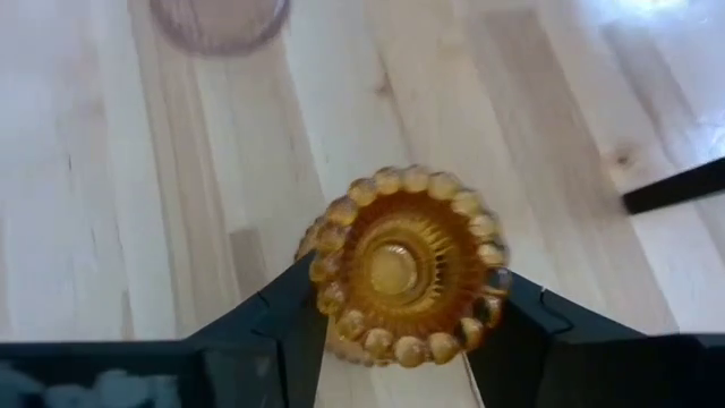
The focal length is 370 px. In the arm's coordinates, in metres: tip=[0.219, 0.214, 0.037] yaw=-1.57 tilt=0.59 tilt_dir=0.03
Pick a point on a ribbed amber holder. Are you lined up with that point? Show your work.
Ribbed amber holder: pixel (411, 275)
Where the gripper would land: (396, 264)
Error right in the picture ≈ 0.001 m
Error up in the picture ≈ -0.004 m
Picture right, in the arm's axes = (cos(yaw), sin(yaw)) = (cos(-1.57), sin(-1.57)) = (0.001, -1.000)
Picture up, in the arm's axes = (-sin(yaw), cos(yaw)) = (1.000, 0.001)
Move = error right · picture right + error up · picture up = 0.001 · (0.001, -1.000) + (-0.004) · (1.000, 0.001) = (-0.004, -0.001) m
Target = tip + move = (0.219, 0.214) + (-0.004, -0.001) = (0.215, 0.213) m
Length of the move = √((-0.004)² + (-0.001)²) = 0.004 m
Lined up (within 0.02 m)? 0.004 < 0.02, so yes
